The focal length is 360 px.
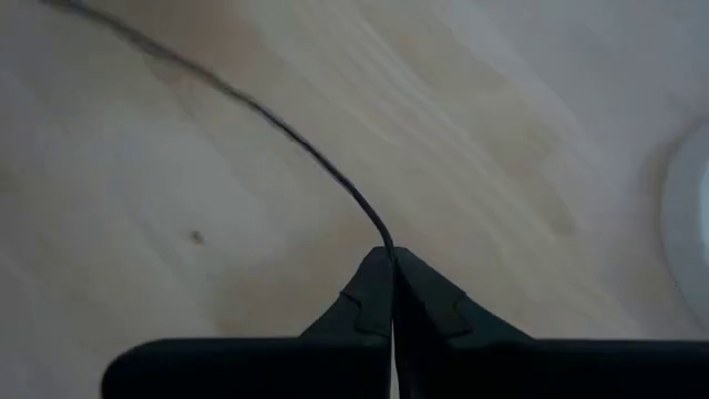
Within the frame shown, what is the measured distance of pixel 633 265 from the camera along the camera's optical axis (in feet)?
0.486

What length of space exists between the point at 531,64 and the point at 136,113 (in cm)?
17.0

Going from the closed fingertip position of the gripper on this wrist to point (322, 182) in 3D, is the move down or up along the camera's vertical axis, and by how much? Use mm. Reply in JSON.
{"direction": "up", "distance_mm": 26}

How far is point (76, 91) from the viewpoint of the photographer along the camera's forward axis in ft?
0.485

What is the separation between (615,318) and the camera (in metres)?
0.145

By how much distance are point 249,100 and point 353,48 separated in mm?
50

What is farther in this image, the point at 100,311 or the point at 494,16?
the point at 494,16

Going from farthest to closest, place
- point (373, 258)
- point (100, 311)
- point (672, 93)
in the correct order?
point (672, 93)
point (100, 311)
point (373, 258)

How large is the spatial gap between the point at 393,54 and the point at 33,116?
15.1 centimetres

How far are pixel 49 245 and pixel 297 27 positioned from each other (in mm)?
133

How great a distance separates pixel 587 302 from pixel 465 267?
0.052 meters

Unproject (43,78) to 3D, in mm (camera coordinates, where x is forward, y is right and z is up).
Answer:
(148, -130, 51)

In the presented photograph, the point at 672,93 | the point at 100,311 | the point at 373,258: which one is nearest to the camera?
the point at 373,258

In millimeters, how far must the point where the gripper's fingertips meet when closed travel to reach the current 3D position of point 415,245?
38

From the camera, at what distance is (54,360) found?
0.133 meters

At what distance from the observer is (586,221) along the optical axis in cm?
15.0

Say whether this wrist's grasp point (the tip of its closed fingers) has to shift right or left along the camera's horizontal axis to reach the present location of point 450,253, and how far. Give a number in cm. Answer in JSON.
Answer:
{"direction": "right", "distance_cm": 2.7}

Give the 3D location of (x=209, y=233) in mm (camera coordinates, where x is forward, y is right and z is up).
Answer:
(142, -58, -13)

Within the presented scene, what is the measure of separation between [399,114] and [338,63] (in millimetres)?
34

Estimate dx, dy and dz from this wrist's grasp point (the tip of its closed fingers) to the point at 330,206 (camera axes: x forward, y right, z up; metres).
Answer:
(0.037, -0.021, 0.016)

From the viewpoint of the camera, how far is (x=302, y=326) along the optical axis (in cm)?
13.9

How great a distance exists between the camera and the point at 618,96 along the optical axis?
6.24 inches

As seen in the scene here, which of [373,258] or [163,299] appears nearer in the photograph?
[373,258]

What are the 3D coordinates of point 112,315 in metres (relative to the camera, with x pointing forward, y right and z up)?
(0.136, -0.093, -0.044)

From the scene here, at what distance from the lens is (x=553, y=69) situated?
0.521 feet

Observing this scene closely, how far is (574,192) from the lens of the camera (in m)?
0.151

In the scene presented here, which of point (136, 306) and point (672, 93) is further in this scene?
point (672, 93)
